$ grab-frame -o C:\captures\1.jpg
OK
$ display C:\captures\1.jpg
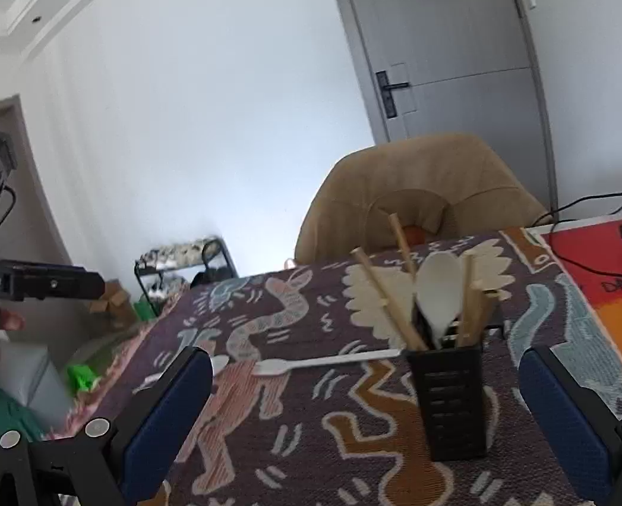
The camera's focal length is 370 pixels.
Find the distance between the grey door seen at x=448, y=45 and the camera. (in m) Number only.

1.43

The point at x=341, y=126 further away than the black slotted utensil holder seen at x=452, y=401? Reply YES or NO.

YES

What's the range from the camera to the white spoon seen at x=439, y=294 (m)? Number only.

0.25

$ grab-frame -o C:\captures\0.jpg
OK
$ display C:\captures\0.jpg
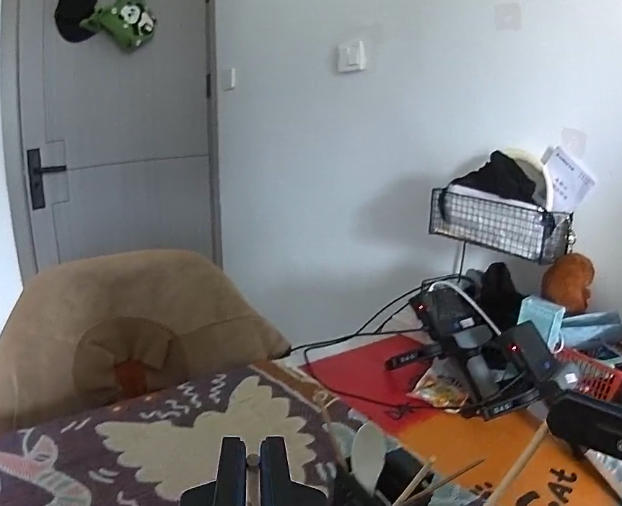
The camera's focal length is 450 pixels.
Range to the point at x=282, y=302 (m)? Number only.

1.65

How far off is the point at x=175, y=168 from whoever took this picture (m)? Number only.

1.79

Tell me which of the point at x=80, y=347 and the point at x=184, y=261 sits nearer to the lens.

point at x=80, y=347

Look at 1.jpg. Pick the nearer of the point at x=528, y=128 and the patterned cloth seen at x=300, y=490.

patterned cloth seen at x=300, y=490

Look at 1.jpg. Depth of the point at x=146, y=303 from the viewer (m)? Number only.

2.33

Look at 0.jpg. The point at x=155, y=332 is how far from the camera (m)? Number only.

0.76

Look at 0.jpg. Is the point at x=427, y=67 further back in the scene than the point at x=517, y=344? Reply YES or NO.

YES

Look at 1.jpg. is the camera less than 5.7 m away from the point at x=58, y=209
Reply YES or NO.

YES

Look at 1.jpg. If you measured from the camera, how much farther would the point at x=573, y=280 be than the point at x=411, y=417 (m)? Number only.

0.08

